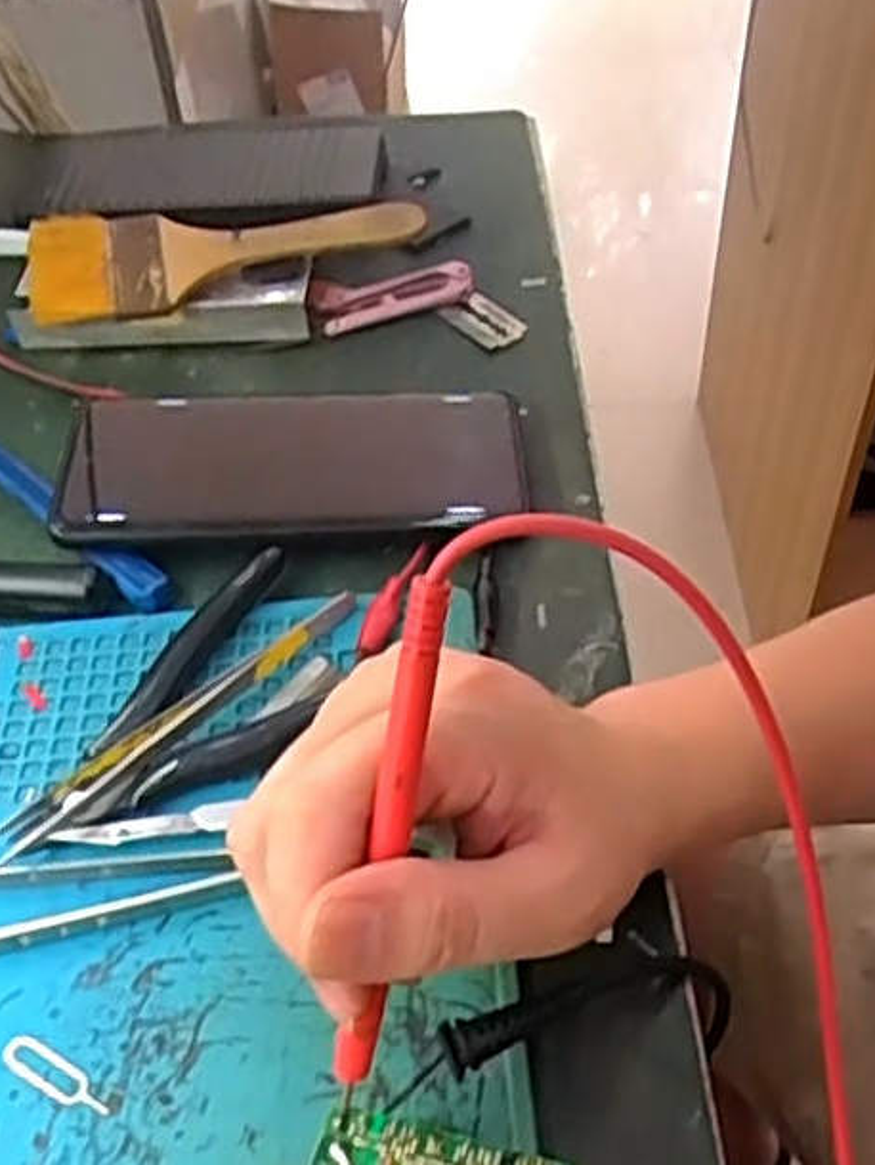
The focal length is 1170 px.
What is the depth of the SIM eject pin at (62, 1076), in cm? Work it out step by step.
Opposite edges: (5, 1043), (109, 1114)
True size across the view ≈ 3.1 cm
Apparent size = √((109 - 5)² + (1114 - 1043)²) = 126 px
Depth = focal length · true size / apparent size = 1170 · 3.1 / 126 = 28.8 cm
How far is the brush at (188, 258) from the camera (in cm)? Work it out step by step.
Opposite edges: (28, 246), (426, 228)
True size across the view ≈ 17.1 cm
Apparent size = √((426 - 28)² + (246 - 228)²) = 398 px
Depth = focal length · true size / apparent size = 1170 · 17.1 / 398 = 50.3 cm
